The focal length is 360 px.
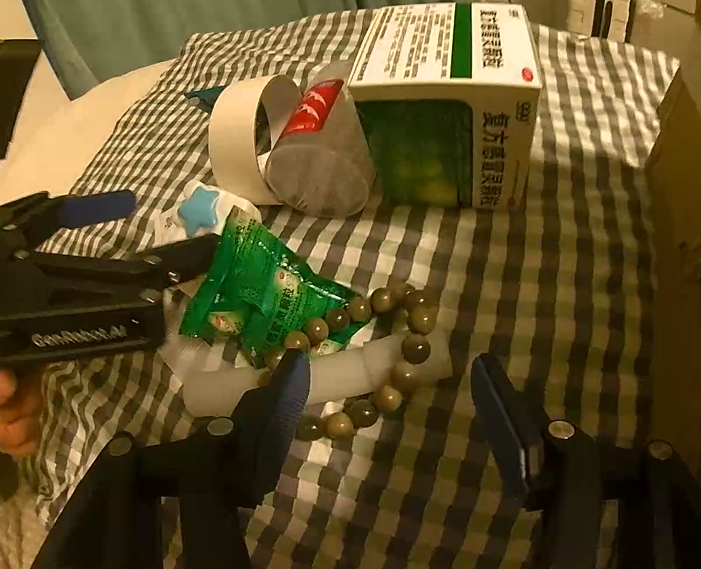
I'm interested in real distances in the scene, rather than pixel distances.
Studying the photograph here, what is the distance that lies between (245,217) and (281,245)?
2.3cm

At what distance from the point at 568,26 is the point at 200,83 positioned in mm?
1455

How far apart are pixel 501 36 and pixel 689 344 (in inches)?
5.92

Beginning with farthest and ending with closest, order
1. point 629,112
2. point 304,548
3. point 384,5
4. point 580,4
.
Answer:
point 384,5, point 580,4, point 629,112, point 304,548

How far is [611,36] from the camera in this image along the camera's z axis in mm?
908

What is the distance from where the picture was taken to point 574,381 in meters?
0.13

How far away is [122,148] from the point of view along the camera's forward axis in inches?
12.76

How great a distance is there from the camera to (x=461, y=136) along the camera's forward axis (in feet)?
0.46

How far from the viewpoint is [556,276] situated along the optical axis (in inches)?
6.14

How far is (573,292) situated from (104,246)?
0.33m

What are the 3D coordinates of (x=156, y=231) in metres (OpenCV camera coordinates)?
(-0.147, -0.037, 0.241)

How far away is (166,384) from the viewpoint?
0.18 m

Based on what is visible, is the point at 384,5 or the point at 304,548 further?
the point at 384,5

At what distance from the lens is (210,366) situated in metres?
0.18

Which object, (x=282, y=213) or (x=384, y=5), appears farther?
(x=384, y=5)

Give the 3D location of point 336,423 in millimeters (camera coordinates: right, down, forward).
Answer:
(-7, 58, 143)

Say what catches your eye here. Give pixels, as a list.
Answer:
- bead bracelet (392, 335)

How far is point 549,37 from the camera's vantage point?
242mm
